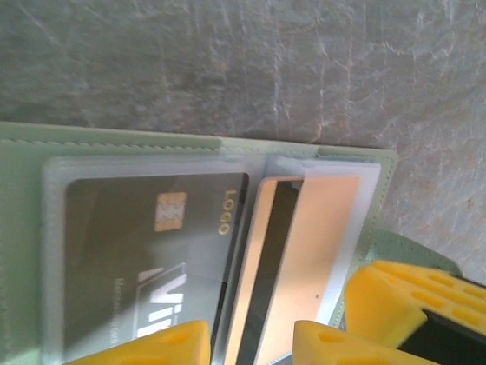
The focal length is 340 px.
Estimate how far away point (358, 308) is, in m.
0.130
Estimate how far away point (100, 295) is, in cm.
9.2
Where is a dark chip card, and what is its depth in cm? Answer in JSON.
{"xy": [149, 242], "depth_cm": 9.4}
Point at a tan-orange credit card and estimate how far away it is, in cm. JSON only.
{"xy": [301, 213], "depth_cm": 12.0}
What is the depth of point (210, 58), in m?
0.091
